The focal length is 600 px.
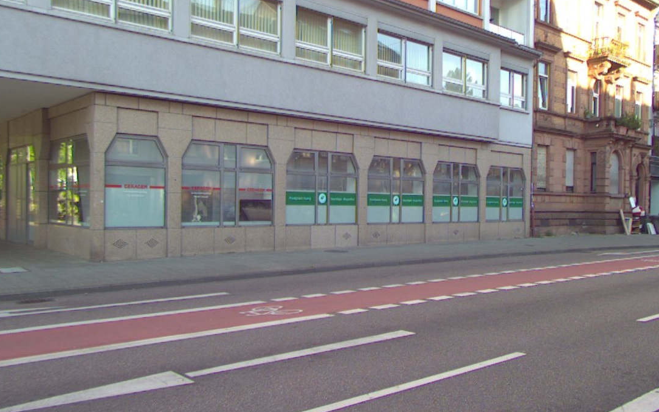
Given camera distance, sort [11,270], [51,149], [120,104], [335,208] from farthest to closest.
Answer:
1. [335,208]
2. [51,149]
3. [120,104]
4. [11,270]

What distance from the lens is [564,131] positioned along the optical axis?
28.8m

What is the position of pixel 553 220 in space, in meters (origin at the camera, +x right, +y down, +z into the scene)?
(10.52, 0.67, 28.11)

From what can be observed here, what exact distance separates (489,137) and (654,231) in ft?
40.5

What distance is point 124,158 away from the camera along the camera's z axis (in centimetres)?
1514

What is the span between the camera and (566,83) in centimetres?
2893

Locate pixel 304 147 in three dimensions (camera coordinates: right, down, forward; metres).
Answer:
(-0.77, -1.74, 18.74)

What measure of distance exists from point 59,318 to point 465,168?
19.2 meters

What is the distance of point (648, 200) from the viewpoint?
35.0 m

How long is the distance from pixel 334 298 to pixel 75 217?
33.9 feet

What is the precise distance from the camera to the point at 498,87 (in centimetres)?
2448

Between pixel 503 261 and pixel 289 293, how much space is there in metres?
8.47

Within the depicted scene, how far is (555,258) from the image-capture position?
18.2m

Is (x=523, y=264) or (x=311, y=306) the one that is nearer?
(x=311, y=306)

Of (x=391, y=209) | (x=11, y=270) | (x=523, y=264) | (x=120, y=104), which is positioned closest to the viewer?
(x=11, y=270)

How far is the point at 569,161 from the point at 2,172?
24644mm

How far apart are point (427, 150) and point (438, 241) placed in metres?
3.26

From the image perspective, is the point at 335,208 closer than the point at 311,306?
No

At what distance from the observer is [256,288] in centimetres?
1159

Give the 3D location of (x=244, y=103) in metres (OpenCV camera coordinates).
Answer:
(-2.36, -2.77, 16.89)

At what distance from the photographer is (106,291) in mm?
11204

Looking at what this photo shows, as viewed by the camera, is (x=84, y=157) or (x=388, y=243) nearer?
(x=84, y=157)

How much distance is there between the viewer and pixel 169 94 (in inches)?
610
